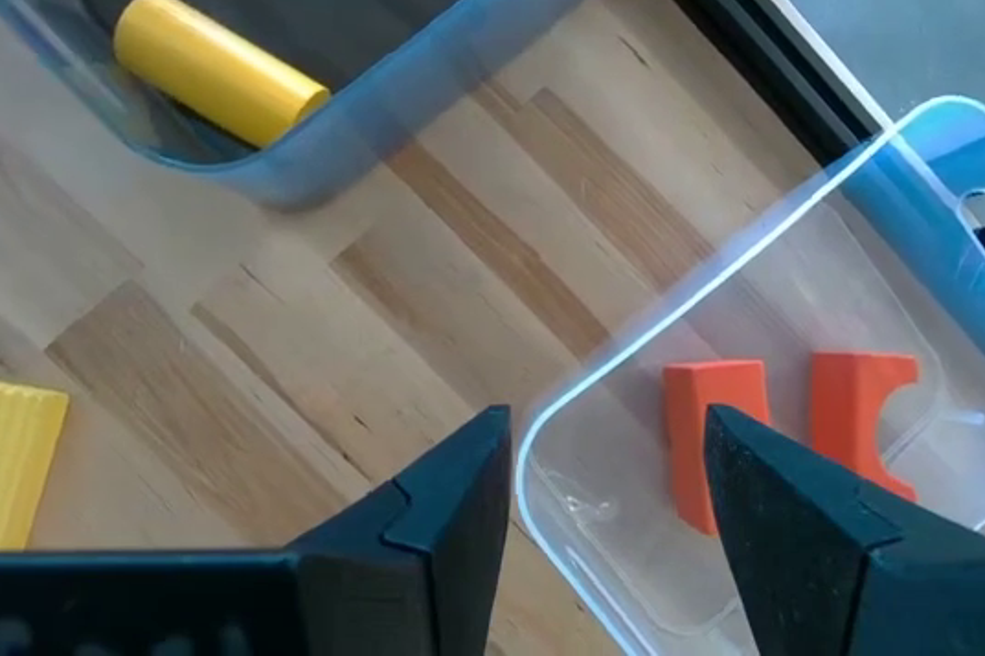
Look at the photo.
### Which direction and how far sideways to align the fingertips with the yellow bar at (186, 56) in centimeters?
left: 13.7 centimetres

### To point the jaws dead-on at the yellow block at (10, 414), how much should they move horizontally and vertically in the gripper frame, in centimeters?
left: 19.2 centimetres, then down: 4.0 centimetres

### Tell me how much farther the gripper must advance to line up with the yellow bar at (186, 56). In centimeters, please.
approximately 12.4 centimetres

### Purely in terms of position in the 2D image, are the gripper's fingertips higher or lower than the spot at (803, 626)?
higher

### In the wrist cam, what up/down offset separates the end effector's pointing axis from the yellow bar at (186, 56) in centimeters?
up: 7.1 centimetres

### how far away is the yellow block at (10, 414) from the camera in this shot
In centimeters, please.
approximately 19.5 centimetres

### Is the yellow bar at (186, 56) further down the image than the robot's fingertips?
no

